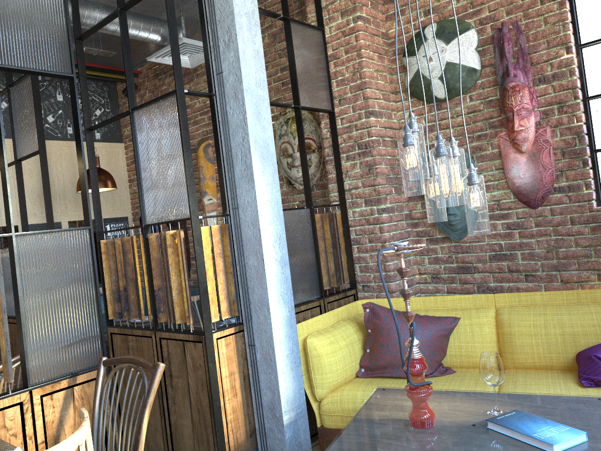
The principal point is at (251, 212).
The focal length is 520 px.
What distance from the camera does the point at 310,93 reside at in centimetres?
352

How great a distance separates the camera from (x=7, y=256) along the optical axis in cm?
438

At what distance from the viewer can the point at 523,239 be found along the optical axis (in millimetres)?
3218

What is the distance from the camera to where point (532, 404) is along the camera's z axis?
2050mm

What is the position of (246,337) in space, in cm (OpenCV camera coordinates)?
(-2, 68, 279)

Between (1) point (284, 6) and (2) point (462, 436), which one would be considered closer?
(2) point (462, 436)

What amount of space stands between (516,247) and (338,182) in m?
1.21

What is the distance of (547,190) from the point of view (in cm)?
308

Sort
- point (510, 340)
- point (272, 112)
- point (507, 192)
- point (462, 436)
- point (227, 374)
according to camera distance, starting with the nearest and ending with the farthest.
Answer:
point (462, 436) → point (227, 374) → point (510, 340) → point (507, 192) → point (272, 112)

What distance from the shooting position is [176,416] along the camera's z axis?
283 centimetres

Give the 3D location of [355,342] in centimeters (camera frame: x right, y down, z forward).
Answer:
(63, 78, 309)

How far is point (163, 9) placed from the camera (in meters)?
4.52

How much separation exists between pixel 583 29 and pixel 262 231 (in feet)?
7.38

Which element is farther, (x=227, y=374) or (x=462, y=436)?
(x=227, y=374)

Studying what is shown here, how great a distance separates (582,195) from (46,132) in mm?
4885

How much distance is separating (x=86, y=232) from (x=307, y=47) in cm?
210

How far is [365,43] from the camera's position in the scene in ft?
11.5

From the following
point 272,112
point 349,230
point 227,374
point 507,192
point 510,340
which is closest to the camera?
point 227,374

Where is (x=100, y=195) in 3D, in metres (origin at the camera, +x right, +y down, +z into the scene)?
(-1.72, -0.19, 5.90)

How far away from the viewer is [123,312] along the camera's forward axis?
3.13m

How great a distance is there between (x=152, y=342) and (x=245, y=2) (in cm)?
195

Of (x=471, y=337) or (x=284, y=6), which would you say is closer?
(x=471, y=337)

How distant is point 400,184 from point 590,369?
162 centimetres
